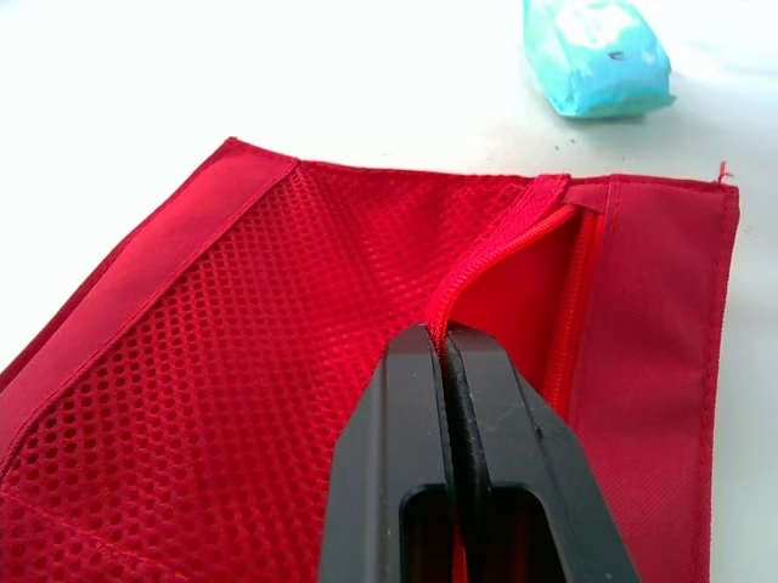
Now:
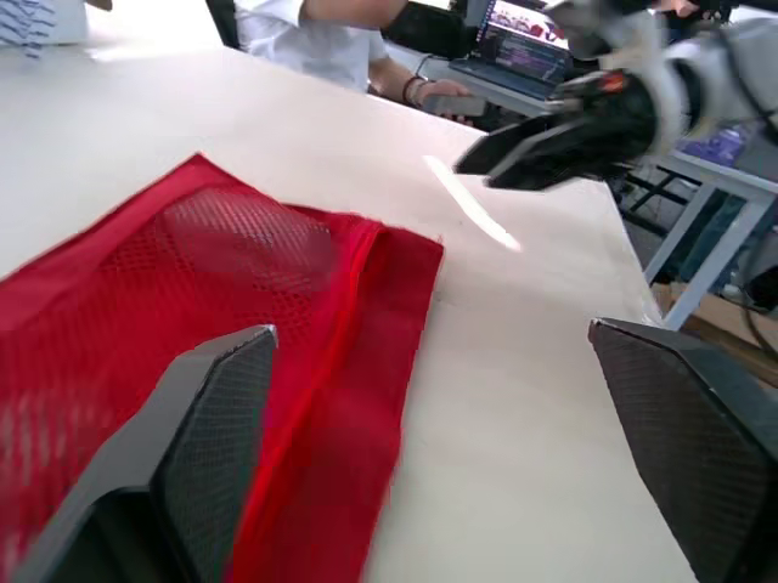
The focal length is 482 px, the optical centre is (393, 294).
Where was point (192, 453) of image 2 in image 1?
on the gripper
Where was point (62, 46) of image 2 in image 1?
out of view
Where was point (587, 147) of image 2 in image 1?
out of view
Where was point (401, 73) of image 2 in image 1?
out of view
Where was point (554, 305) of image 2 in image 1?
[760, 156]
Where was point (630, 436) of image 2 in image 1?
on the gripper
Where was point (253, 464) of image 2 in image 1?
on the gripper
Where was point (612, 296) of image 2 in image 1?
out of view
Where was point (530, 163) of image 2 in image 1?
out of view
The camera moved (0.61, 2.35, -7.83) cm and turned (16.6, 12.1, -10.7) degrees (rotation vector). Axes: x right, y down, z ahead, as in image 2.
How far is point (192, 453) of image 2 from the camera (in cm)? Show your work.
Same point in image 1: it moves with the camera, so can't triangulate
Depth ≈ 6.4 cm
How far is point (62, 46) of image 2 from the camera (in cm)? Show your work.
Same point in image 1: out of view, so can't triangulate
Depth ≈ 47.7 cm
